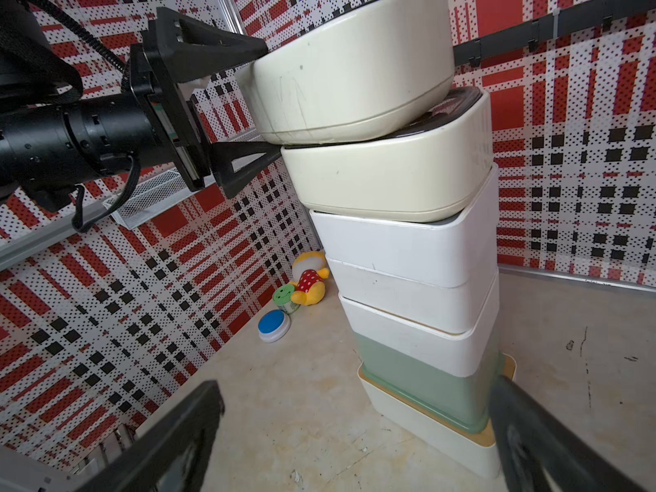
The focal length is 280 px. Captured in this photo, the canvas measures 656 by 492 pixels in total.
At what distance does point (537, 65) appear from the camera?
16.84 inches

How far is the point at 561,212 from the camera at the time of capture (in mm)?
535

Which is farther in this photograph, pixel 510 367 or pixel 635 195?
pixel 635 195

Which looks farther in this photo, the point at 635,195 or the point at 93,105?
the point at 635,195

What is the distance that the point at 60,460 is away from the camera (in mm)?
633

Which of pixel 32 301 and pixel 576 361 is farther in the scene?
pixel 32 301

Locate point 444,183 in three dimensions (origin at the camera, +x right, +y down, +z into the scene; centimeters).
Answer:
(8.5, -4.2, 19.3)

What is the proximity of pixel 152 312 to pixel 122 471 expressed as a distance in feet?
2.521

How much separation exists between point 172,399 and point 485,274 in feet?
2.518

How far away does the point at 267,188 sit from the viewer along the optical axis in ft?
2.998

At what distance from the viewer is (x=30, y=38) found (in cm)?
20.5

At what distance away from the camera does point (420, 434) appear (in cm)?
41.5

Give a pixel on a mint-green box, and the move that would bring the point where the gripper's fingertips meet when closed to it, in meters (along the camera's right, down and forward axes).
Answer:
[421,383], offset (0.113, 0.115, 0.253)

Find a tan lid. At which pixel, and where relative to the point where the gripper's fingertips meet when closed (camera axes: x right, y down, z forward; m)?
(480,436), offset (0.179, 0.167, 0.229)

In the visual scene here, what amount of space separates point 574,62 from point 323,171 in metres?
0.465

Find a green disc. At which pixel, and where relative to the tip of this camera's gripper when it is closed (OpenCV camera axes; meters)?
[285,294], offset (-0.125, 0.078, 0.698)

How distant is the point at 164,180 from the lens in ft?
2.194

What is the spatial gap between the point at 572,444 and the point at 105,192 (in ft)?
2.593

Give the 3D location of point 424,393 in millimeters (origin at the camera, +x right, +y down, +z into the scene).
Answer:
(130, 182, 360)

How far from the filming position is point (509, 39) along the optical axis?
0.402m
